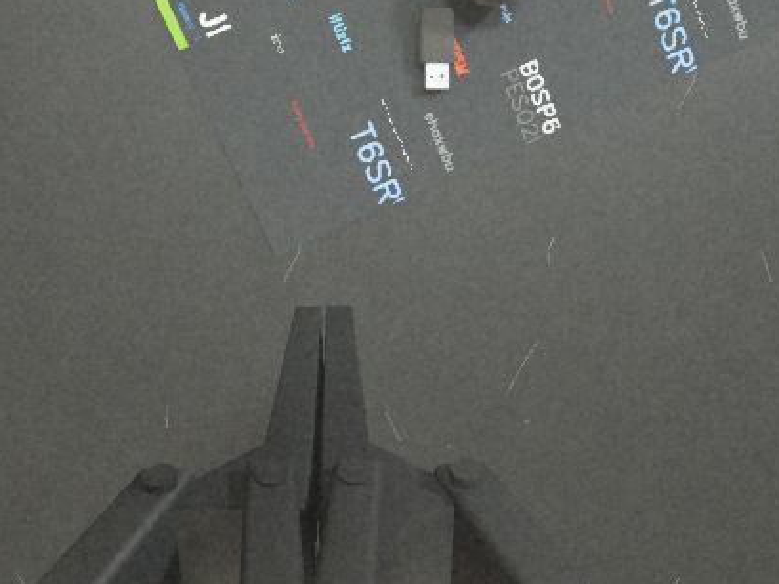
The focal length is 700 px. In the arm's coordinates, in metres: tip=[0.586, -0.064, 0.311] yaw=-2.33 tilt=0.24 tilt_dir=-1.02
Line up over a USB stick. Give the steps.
USB stick: at (436, 46)
Going straight down, the gripper lands at: (309, 221)
Offset right in the image ≈ 0.064 m
Offset up in the image ≈ 0.087 m
Image right, in the arm's axes = (cos(yaw), sin(yaw)) = (cos(-2.33), sin(-2.33)) = (-0.688, -0.725)
Image up, in the arm's axes = (-sin(yaw), cos(yaw)) = (0.725, -0.688)
Move = offset right × image right + offset up × image up = 0.064 × (-0.688, -0.725) + 0.087 × (0.725, -0.688) = (0.019, -0.106) m
Target = tip + move = (0.586, -0.064) + (0.019, -0.106) = (0.605, -0.170) m
Distance to move = √(0.019² + (-0.106)²) = 0.108 m
Already lined up (within 0.02 m)? 0.108 ≥ 0.02, so no
